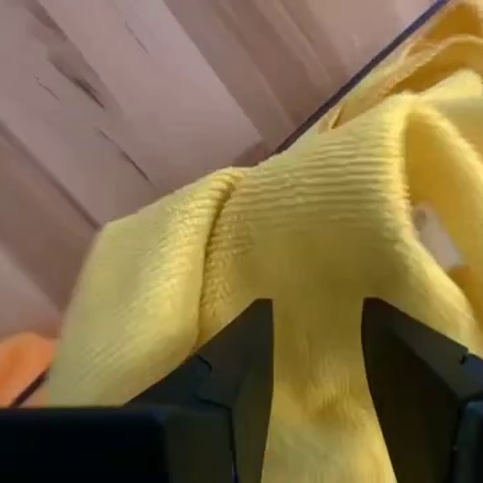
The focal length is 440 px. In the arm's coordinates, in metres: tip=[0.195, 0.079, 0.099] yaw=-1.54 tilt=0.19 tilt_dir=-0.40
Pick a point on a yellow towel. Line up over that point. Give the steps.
Yellow towel: pixel (318, 317)
Going straight down, the gripper lands at: (323, 314)
Error right in the image: about -0.001 m
Error up in the image: about -0.001 m
Image right, in the arm's axes = (cos(yaw), sin(yaw)) = (cos(-1.54), sin(-1.54)) = (0.031, -1.000)
Image up, in the arm's axes = (-sin(yaw), cos(yaw)) = (1.000, 0.031)
Move = error right * image right + error up * image up = -0.001 * (0.031, -1.000) + (-0.001) * (1.000, 0.031) = (-0.001, 0.001) m
New position = tip + move = (0.195, 0.079) + (-0.001, 0.001) = (0.194, 0.080) m
Length of the move = sqrt((-0.001)^2 + 0.001^2) = 0.001 m
Lined up to begin with (within 0.02 m)? 0.001 < 0.02, so yes
